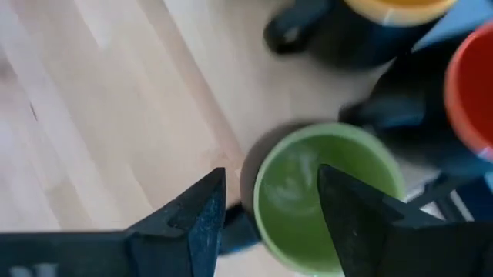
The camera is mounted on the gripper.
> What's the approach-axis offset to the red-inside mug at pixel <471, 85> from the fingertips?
Roughly 4 cm.
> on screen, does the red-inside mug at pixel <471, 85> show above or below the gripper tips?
Above.
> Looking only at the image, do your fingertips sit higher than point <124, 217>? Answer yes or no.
Yes.
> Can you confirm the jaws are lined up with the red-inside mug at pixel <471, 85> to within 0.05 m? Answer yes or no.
no
